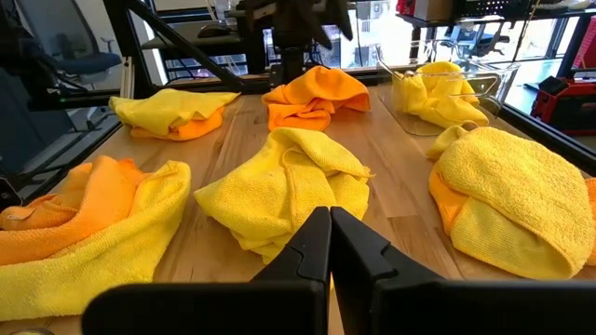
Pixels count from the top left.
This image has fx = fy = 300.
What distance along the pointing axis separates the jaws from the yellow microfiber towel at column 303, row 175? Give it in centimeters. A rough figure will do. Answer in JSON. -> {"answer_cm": 19}
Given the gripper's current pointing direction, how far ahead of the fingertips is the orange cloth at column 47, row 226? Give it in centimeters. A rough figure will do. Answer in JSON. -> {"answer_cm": 13}
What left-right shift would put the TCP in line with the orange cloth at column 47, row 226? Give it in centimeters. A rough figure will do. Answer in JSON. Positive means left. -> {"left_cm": 23}
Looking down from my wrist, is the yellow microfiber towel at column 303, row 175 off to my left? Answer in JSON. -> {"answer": true}
